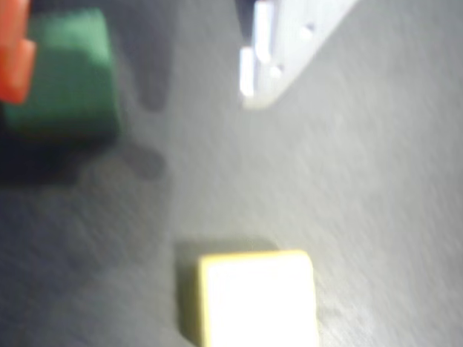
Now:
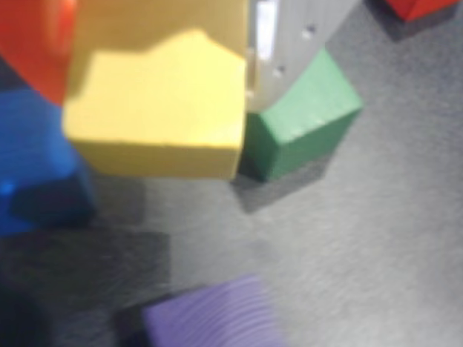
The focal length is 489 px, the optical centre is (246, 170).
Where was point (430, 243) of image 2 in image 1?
[173, 254]
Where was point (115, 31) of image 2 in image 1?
out of view
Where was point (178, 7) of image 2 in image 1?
out of view
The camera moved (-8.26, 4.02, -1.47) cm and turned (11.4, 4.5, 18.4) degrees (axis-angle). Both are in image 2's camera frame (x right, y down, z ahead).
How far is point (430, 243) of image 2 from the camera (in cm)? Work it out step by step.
Same point in image 1: (173, 254)
Lens distortion: small
With the camera's turn undone = (173, 254) rotated by (-11.4, -4.5, -18.4) degrees = (177, 387)
Parallax in x = 177 - 430 = -253 px
Pixels from centre = 177 - 246 = -69 px
Depth = (focal length * move right - pixels from centre * move ahead) / parallax = (489 * (-8.26) - (-69) * (-1.47)) / (-253) = (-4039.14 - 101.43) / (-253) = -4140.57 / (-253) = 16.4 cm
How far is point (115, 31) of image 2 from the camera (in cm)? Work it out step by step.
Same point in image 1: out of view, so can't triangulate
Depth by eye: about 9.2 cm
